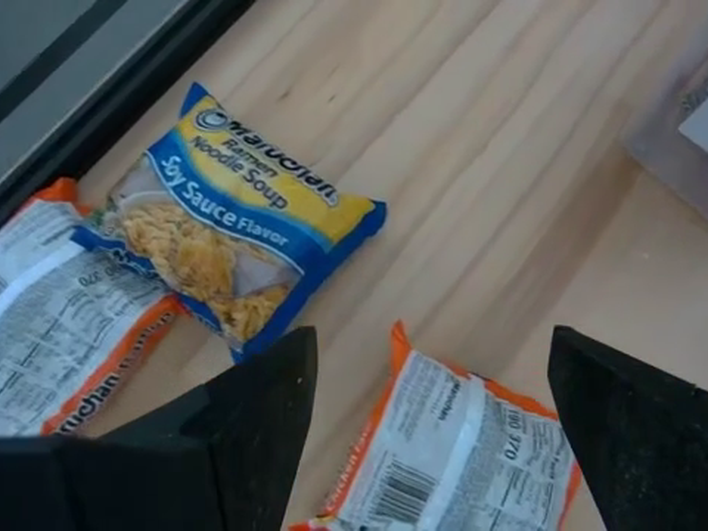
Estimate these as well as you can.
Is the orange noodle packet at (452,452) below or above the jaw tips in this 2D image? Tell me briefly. The orange noodle packet at (452,452) appears below the jaw tips in the 2D image.
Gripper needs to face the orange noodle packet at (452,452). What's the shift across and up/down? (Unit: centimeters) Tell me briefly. Just 1.5 centimetres right and 9.9 centimetres down.
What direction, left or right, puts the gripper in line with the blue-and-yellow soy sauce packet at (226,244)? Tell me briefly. I'm going with left.
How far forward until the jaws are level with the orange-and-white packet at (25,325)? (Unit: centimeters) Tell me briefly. 11.8 centimetres along the approach axis.
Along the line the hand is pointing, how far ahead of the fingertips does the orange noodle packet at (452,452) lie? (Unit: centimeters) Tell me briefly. Looks like 8.2 centimetres.
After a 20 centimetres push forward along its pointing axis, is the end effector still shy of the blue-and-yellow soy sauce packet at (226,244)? no
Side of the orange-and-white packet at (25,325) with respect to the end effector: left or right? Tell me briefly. Left, no doubt.
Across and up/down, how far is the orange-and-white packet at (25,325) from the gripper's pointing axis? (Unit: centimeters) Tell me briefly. The gripper should go 19.9 centimetres left and 5.3 centimetres down.
